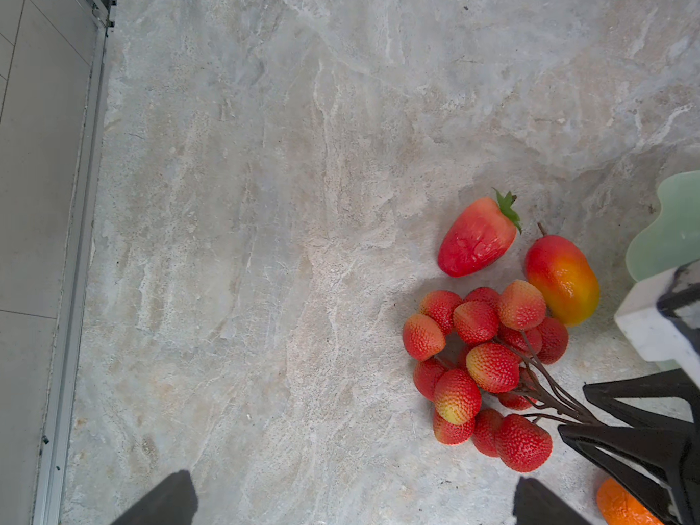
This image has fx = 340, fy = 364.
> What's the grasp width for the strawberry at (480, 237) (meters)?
0.052 m.
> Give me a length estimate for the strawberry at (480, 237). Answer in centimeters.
8.8 cm.
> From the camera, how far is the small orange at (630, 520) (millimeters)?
286 mm.
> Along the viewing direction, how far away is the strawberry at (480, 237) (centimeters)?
31.3 cm.
